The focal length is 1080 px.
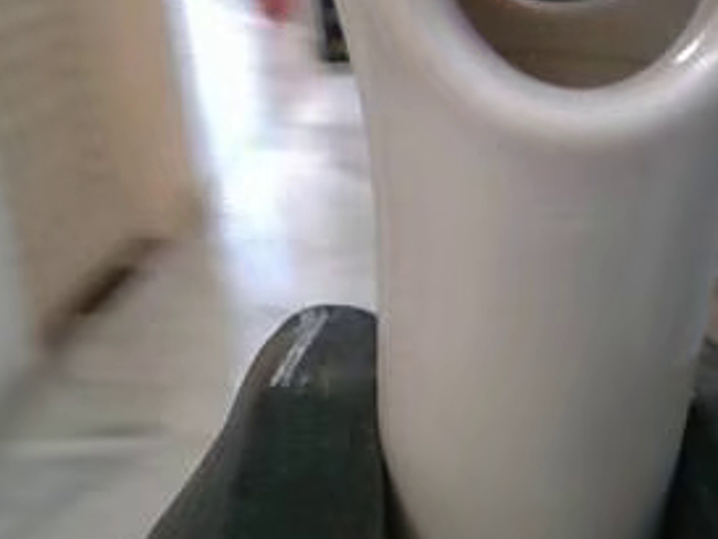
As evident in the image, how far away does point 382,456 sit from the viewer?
0.07 meters

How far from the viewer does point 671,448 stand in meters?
0.07

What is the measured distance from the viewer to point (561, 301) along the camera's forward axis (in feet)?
0.20

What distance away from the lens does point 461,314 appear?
0.203 ft

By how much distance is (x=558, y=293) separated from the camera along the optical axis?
0.196 feet

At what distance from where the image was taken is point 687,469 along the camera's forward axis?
71 millimetres

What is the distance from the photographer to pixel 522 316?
0.06 metres
